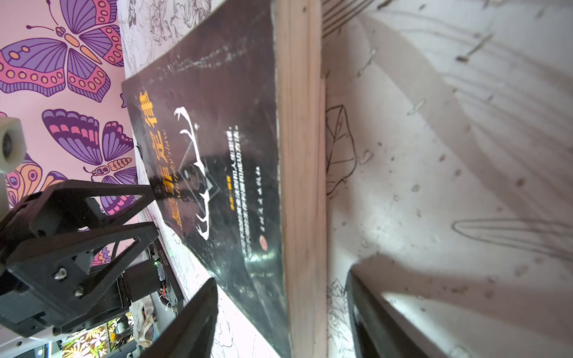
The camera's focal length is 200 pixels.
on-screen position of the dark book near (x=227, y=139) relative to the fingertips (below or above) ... above
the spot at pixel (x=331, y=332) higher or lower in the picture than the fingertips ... lower
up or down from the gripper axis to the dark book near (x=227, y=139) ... up
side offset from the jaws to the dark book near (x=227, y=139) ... left: 2.1 centimetres
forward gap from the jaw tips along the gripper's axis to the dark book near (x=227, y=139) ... 1.8 centimetres
